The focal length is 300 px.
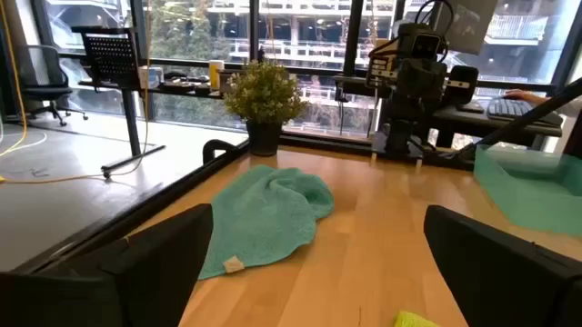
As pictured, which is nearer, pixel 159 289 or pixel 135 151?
pixel 159 289

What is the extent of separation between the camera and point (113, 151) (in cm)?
313.0

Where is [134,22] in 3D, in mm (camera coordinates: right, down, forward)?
(-1854, -1681, 3386)

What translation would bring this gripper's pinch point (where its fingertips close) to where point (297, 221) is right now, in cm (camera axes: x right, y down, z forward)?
(-0.4, 5.9, 31.5)

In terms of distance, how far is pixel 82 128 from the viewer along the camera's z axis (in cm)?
362.0

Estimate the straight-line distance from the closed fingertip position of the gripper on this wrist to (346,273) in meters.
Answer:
0.264

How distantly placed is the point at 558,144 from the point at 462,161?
267 mm

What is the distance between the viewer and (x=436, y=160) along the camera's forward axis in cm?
71.2

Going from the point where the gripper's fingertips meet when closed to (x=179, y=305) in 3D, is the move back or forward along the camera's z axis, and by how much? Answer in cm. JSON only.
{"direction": "back", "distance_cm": 2.7}

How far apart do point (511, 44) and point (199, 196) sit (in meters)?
3.482

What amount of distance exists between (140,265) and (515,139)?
44.04 inches

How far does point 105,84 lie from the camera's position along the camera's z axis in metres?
2.216

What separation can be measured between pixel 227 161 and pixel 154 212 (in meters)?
0.237

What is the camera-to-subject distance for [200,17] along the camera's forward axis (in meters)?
3.281

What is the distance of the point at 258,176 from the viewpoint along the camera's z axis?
0.552 meters

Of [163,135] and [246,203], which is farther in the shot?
[163,135]

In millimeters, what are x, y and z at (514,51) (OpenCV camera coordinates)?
(2155, -1130, 2846)

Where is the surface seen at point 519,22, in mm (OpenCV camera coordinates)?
(2115, -1355, 2726)

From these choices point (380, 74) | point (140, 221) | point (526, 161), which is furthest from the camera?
point (526, 161)

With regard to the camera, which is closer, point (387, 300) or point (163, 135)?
point (387, 300)

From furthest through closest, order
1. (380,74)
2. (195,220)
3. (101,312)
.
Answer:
(380,74)
(195,220)
(101,312)

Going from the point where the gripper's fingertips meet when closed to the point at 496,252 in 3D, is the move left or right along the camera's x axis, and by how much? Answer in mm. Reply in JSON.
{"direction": "right", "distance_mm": 41}

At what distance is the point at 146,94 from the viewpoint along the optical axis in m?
2.241

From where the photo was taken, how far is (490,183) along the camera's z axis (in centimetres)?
57.4

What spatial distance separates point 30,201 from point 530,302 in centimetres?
289.5

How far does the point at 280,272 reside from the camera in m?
0.342

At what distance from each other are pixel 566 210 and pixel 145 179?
9.062ft
